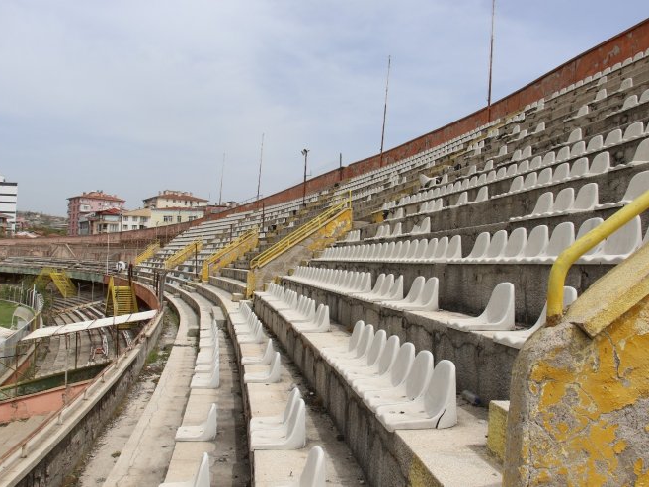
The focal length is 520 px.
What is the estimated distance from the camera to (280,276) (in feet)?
37.6

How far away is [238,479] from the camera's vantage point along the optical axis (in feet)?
10.6

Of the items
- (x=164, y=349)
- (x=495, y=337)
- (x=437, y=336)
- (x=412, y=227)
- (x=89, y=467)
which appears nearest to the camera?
(x=495, y=337)

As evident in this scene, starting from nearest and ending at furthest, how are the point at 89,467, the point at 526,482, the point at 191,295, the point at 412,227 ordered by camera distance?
1. the point at 526,482
2. the point at 89,467
3. the point at 412,227
4. the point at 191,295

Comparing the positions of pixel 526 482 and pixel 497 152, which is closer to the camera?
pixel 526 482

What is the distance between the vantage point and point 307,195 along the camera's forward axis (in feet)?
84.2

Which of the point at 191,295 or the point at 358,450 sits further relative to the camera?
the point at 191,295

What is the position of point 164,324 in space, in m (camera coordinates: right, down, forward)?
(-3.72, 1.88, 11.99)

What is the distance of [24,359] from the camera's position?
13121mm

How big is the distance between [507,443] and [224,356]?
5.92 m

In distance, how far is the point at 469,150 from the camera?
12.4 m

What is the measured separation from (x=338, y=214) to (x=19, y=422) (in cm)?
832

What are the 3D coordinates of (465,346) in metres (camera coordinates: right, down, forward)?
(0.74, 0.54, 2.72)

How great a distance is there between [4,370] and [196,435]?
1055 cm

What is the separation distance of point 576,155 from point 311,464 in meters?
5.22

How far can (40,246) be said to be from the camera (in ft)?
139

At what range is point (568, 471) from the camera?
1325 mm

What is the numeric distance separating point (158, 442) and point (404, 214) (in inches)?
264

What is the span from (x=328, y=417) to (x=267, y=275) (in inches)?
343

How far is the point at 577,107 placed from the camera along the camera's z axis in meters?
9.43

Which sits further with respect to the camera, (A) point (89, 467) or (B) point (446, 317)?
(A) point (89, 467)

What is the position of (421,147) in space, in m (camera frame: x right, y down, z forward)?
(3.50, -3.46, 18.72)

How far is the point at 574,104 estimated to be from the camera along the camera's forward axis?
9784 mm
